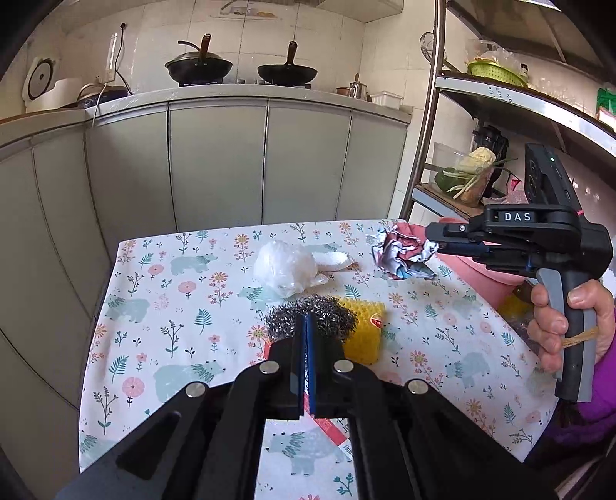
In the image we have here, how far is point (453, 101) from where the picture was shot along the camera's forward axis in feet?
1.86

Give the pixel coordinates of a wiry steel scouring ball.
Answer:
(331, 313)

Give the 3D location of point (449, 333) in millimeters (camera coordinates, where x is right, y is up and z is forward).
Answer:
(170, -86, 237)

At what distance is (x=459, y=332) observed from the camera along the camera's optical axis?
23.8 centimetres

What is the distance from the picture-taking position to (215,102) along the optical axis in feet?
2.28

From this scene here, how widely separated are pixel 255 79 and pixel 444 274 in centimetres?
146.1

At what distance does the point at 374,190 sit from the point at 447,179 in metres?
0.66

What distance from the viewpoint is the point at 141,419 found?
0.12 meters

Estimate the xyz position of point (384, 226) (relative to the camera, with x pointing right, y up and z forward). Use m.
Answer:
(0.145, 0.065, 0.427)

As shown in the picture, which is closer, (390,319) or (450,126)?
(390,319)

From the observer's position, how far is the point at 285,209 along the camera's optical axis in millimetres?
1097

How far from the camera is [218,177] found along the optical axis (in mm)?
880

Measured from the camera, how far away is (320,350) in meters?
0.09

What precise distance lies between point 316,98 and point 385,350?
98.1cm

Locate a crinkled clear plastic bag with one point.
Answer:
[285, 269]

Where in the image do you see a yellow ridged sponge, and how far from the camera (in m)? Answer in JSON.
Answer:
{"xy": [363, 334], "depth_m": 0.212}

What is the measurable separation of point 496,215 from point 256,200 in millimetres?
981

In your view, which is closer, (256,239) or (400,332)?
(400,332)

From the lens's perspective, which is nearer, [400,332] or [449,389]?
[449,389]

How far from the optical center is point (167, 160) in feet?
2.44
